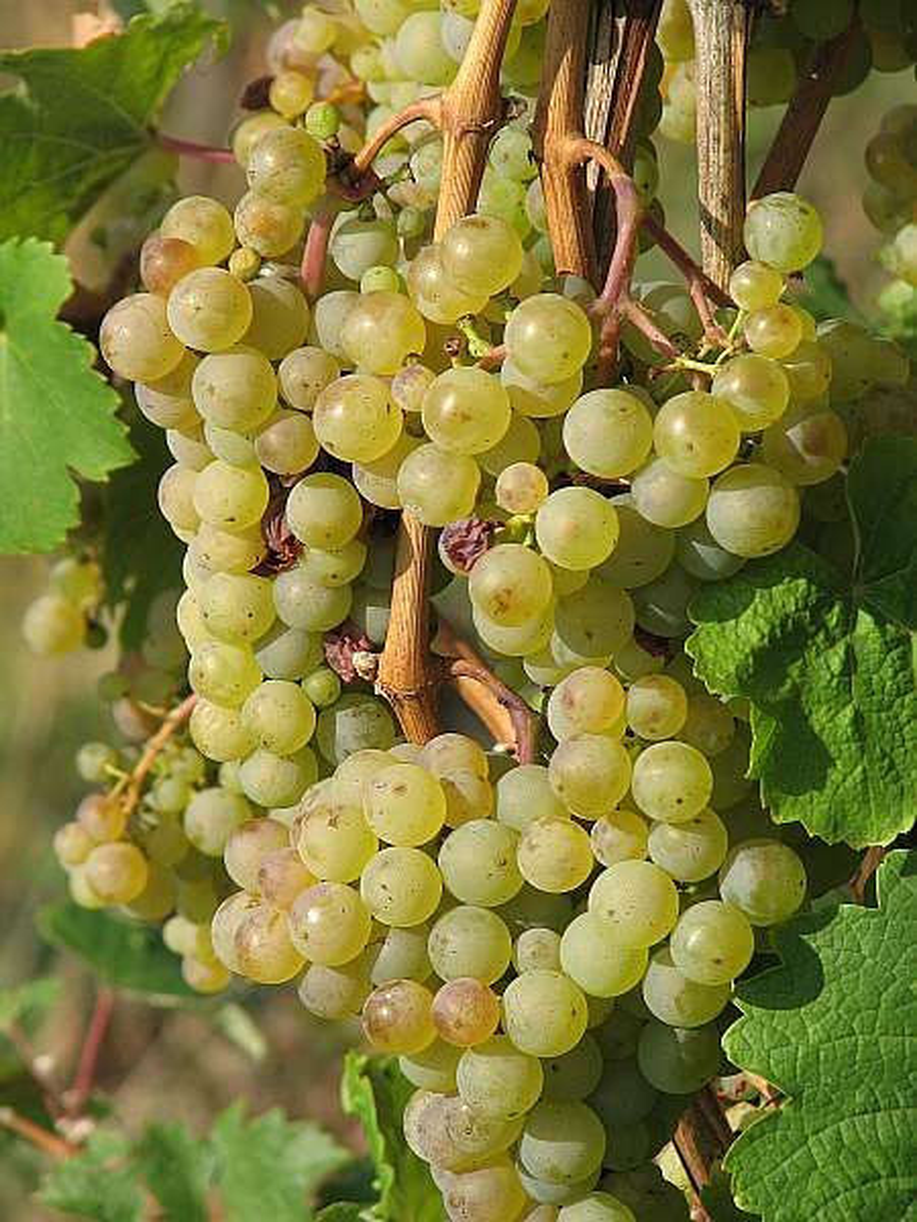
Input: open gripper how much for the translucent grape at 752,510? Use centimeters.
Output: Approx. 1.3 cm
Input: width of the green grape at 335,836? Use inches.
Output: Approx. 0.6 in
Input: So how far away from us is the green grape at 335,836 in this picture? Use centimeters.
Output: Approx. 39.0 cm
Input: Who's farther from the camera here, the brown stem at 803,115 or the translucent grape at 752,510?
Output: The brown stem
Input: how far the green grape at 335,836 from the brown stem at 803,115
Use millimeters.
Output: Approx. 144 mm
